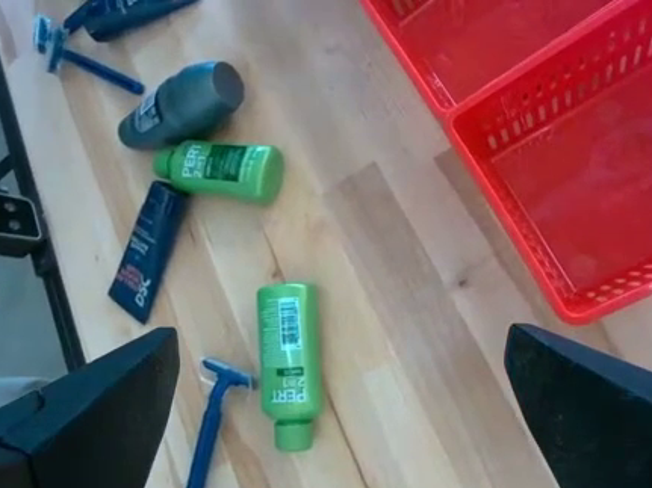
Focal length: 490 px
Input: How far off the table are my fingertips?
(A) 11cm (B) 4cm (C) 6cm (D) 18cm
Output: (D)
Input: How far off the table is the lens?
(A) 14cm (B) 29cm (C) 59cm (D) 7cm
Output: (B)
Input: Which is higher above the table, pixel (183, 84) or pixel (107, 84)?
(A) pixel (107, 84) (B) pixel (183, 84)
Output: (B)
